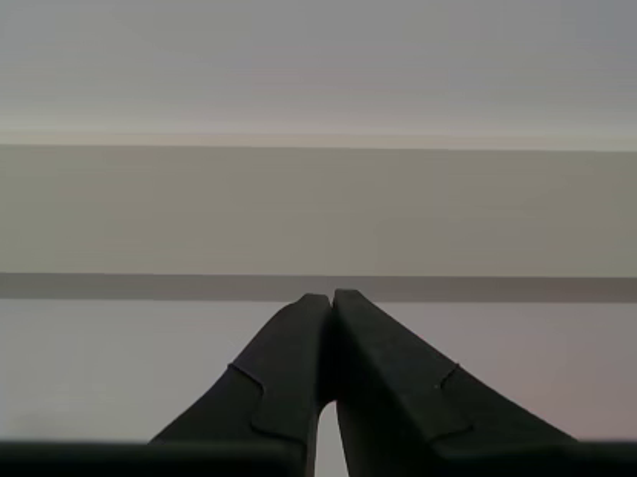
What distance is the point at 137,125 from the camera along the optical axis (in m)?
0.370

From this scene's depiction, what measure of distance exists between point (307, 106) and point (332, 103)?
0.016 metres

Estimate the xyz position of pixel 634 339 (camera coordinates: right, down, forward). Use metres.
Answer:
(0.231, 0.074, 0.464)

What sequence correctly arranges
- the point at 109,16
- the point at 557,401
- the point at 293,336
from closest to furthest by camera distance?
the point at 293,336
the point at 109,16
the point at 557,401

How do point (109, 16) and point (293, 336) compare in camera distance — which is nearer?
point (293, 336)

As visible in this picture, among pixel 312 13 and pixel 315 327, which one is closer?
pixel 315 327

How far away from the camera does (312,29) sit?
361 mm

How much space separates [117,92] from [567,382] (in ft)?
1.262

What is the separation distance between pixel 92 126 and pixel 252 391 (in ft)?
1.117

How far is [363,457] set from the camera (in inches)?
3.23

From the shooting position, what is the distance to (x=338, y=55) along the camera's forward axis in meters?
0.369

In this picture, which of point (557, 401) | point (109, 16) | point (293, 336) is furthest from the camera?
point (557, 401)

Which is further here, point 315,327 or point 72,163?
point 72,163

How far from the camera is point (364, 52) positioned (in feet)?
1.213

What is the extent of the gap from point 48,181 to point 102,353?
0.136 m

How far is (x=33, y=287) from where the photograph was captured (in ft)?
1.320

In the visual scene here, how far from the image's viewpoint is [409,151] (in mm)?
374

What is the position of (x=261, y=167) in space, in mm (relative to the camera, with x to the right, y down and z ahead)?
(-35, -44, 369)

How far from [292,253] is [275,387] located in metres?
0.327

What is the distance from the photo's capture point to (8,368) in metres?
0.423

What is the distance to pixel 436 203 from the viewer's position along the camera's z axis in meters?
0.389

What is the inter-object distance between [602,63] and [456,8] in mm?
101

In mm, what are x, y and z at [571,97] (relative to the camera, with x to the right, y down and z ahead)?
(160, -90, 394)
